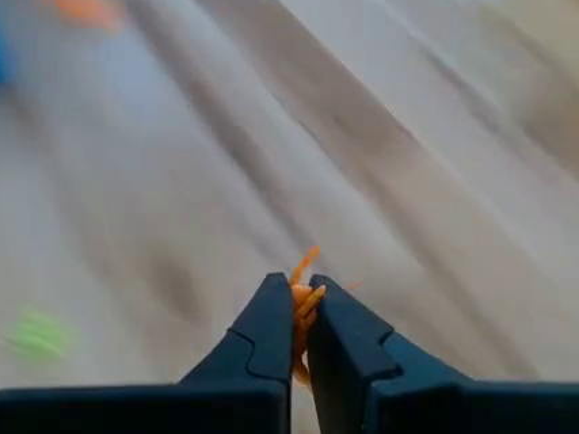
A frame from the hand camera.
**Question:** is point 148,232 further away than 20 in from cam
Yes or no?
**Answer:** no

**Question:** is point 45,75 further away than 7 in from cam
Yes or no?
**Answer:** yes

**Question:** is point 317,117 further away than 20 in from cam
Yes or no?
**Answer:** no

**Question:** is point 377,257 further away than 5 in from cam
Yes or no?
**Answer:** yes

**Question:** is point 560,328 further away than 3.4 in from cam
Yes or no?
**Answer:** yes

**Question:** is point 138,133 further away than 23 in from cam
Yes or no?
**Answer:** no

